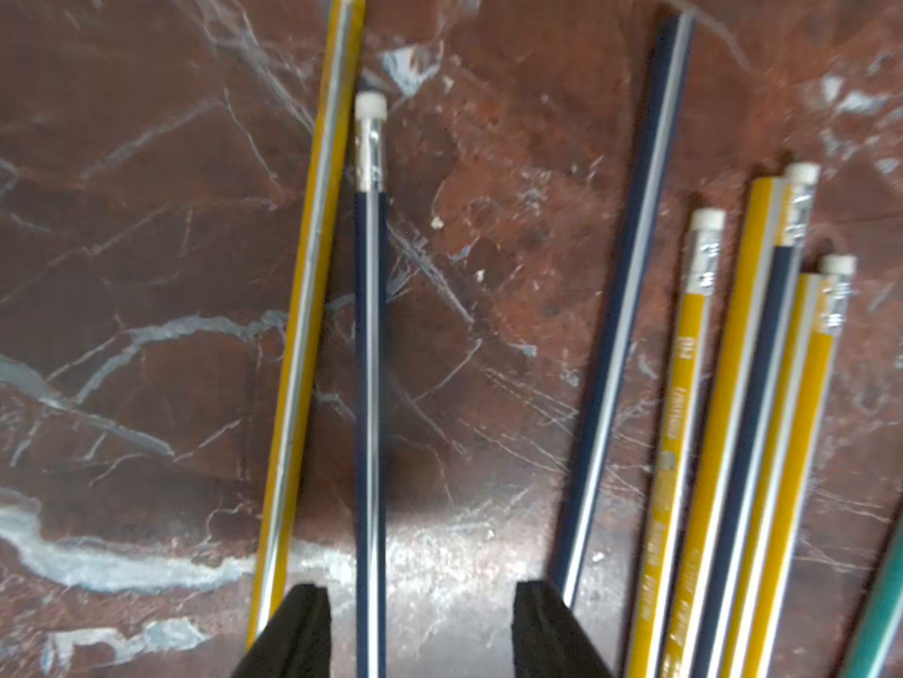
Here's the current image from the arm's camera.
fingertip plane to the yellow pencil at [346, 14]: 0.06 m
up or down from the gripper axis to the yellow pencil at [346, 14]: up
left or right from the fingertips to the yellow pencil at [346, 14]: left
